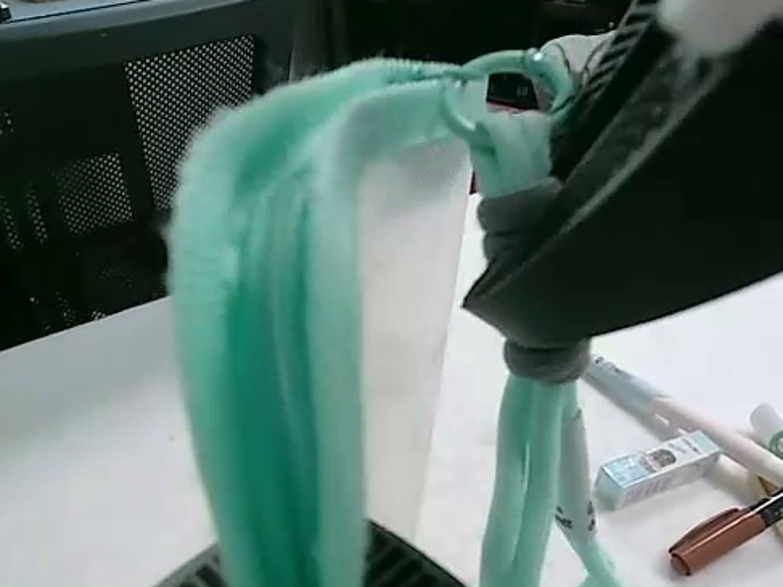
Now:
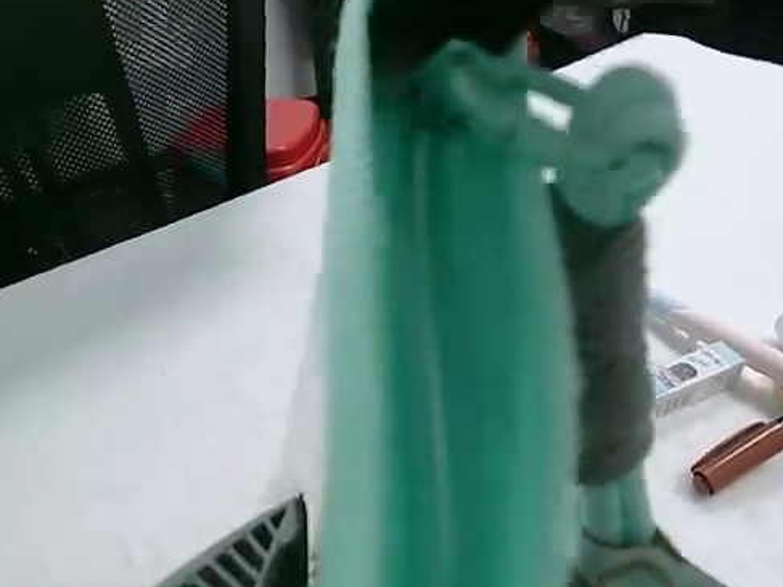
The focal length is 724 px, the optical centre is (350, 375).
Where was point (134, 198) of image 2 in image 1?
[141, 255]
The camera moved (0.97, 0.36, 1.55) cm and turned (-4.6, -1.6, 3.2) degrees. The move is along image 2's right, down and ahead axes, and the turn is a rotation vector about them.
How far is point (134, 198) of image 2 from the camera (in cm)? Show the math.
In image 1: (141, 255)
Lens distortion: small
Without the rotation = (141, 255) rotated by (4.6, 1.6, -3.2) degrees = (152, 207)
Shift in x = 152 − 134 = 18 px
Pixels from centre = 152 − 350 = -198 px
Depth = (focal length × move right − pixels from centre × move ahead) / shift = (724 × 0.97 − (-198) × 1.55) / 18 = (702.28 − (-306.9)) / 18 = 1009.18 / 18 = 56.1 cm
